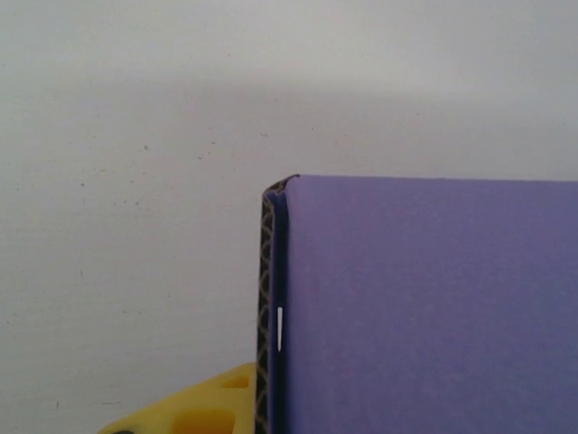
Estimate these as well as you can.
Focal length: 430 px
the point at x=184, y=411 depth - 6.8 centimeters.
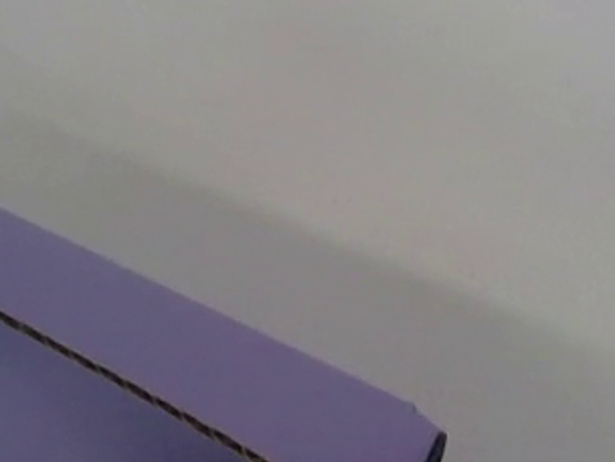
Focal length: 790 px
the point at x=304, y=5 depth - 31.7 centimeters.
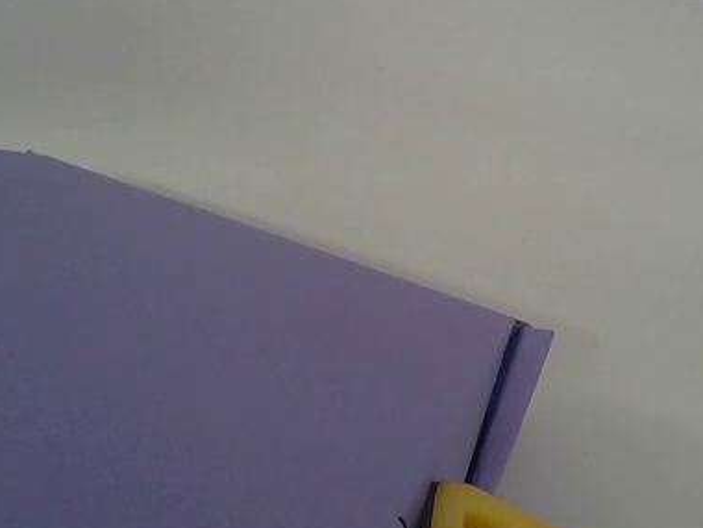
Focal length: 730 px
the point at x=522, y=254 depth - 23.5 centimeters.
